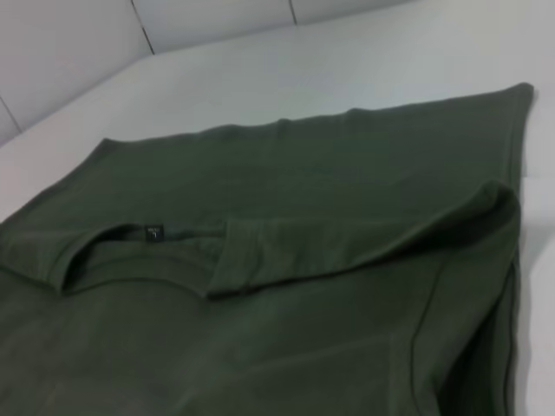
The actual distance between the pale wall near (70, 44) and the spot at pixel (305, 189) is close to 79.4 centimetres.
The camera is separated from the spot at pixel (381, 147) by 47.7 centimetres.
Measured from the camera, the pale wall near (70, 44) is 104.1 centimetres away.
Given the spot at pixel (42, 81) and the spot at pixel (119, 139), the farther one from the lens is the spot at pixel (42, 81).
